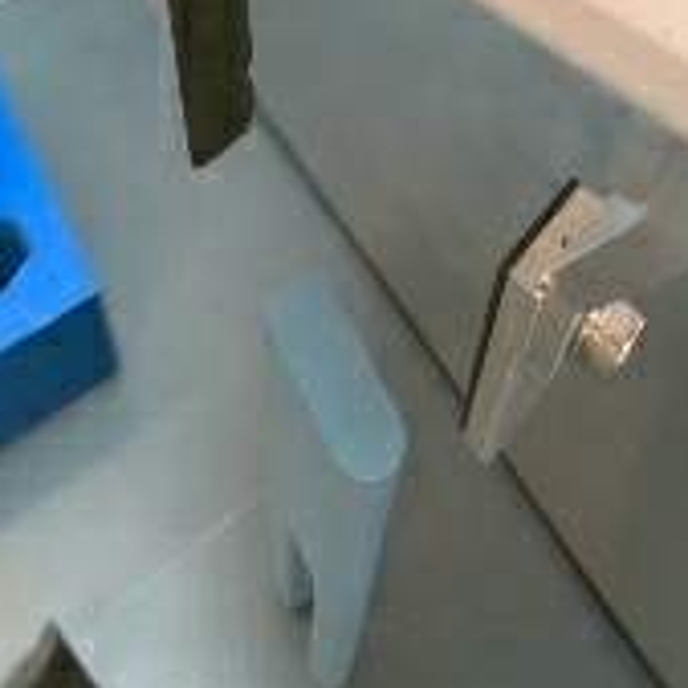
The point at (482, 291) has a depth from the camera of 13.4 inches.
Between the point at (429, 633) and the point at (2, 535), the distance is 8.1 inches.
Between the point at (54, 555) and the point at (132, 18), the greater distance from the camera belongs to the point at (132, 18).
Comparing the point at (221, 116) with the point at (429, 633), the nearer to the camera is the point at (221, 116).
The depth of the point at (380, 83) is 15.1 inches.
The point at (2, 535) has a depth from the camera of 11.6 inches.
